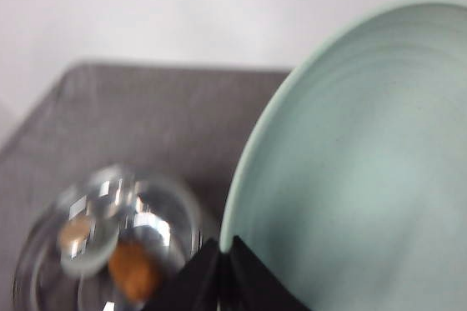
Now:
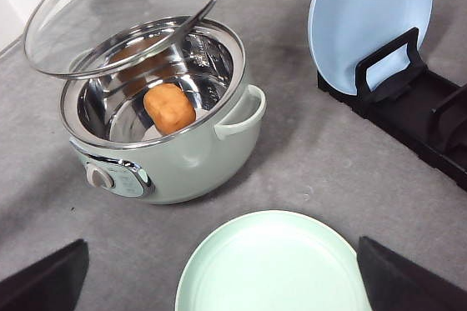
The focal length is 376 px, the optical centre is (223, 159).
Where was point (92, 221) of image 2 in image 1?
out of view
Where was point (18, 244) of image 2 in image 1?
out of view
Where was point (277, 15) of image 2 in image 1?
[246, 117]
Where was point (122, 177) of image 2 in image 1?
out of view
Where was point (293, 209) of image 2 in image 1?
out of view
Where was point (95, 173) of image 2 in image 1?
out of view
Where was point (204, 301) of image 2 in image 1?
out of view
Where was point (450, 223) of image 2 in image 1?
out of view
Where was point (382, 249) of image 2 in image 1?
on the gripper
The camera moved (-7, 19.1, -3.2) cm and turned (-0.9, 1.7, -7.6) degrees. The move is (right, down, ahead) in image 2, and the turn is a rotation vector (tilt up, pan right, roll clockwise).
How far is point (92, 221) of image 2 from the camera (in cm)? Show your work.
In image 1: out of view, so can't triangulate
Depth ~ 51.7 cm
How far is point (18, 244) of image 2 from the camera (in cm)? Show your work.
In image 1: out of view, so can't triangulate
Depth ~ 52.0 cm
